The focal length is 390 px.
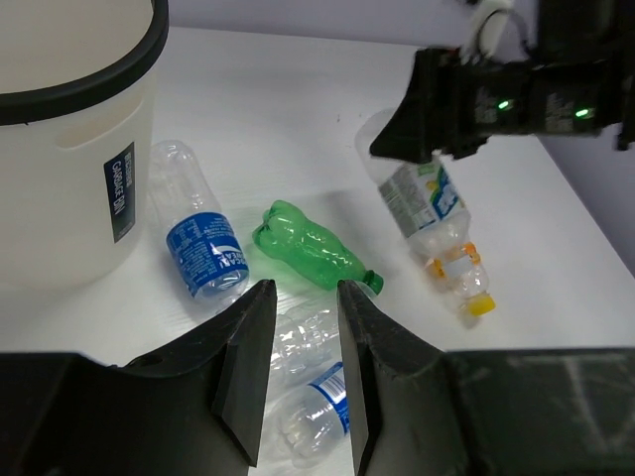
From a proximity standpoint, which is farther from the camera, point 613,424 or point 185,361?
point 185,361

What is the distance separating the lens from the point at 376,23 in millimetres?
716

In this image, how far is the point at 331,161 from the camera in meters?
0.553

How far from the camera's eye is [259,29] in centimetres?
64.0

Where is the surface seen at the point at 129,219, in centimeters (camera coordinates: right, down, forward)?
(-16.2, -2.0, 32.9)

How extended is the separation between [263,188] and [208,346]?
0.420 m

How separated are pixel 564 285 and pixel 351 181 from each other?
1.240 feet

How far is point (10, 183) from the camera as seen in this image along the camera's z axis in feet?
0.653

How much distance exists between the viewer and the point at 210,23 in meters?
0.602

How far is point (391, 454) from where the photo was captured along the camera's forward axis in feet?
0.204

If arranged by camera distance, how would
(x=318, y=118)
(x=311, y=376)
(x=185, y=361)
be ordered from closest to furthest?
(x=185, y=361) → (x=311, y=376) → (x=318, y=118)

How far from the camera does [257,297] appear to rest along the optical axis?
0.387ft

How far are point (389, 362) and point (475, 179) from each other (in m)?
0.647

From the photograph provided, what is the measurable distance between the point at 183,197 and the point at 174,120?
131 mm

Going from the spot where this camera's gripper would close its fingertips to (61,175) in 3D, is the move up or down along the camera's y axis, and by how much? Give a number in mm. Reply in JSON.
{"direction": "up", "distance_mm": 54}

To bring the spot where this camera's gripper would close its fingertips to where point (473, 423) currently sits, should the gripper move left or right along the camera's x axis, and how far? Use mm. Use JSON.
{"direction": "right", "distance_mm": 18}

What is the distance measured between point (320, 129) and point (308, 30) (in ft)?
0.756

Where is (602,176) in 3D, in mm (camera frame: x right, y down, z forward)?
(543, -130, 737)

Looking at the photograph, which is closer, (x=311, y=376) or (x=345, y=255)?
(x=311, y=376)

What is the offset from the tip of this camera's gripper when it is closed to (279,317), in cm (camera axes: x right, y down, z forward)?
(-3.8, 6.3, 26.4)

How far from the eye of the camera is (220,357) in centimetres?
7.6

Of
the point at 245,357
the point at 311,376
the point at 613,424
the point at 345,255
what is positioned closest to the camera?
the point at 613,424

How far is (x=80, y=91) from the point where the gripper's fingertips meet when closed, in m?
0.140

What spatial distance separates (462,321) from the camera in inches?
19.83

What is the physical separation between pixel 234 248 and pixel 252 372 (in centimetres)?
28.3

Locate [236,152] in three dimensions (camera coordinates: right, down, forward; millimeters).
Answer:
(-108, -118, 501)

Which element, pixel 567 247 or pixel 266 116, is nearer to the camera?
pixel 266 116
